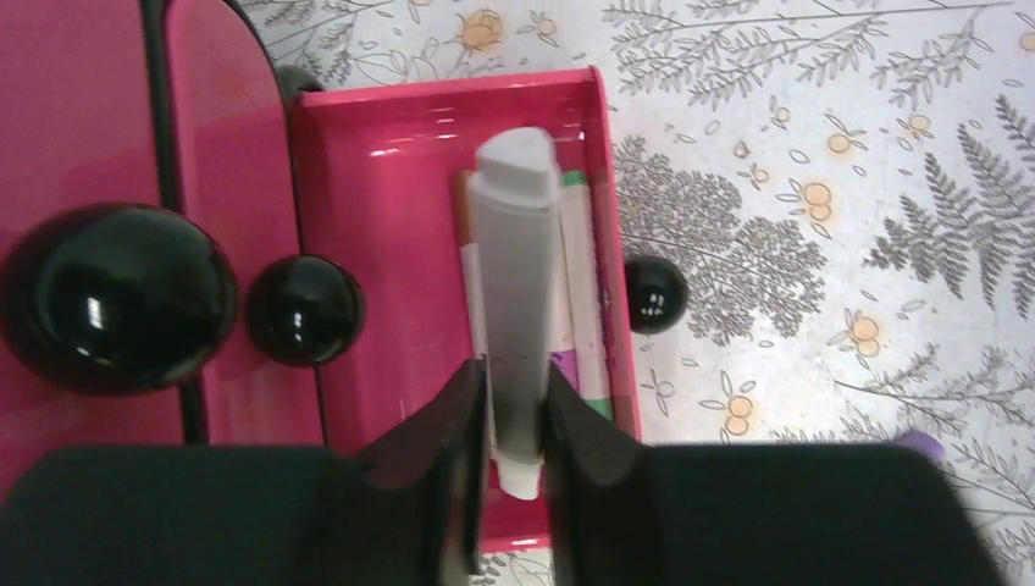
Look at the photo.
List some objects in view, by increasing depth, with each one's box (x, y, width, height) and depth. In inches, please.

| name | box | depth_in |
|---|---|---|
| purple object | [892, 431, 54, 29] | 8.3 |
| pink drawer box | [290, 68, 350, 484] | 8.9 |

